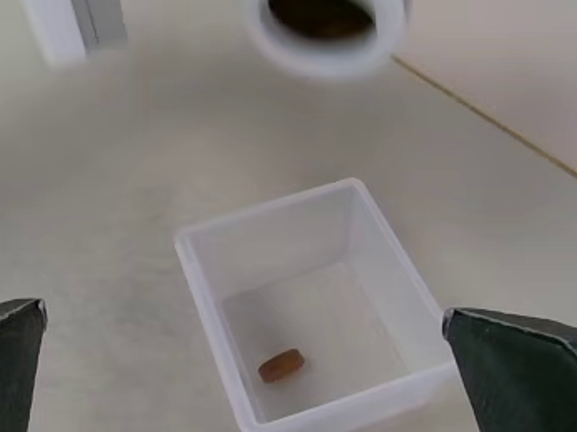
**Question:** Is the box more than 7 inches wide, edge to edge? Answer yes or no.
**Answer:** No.

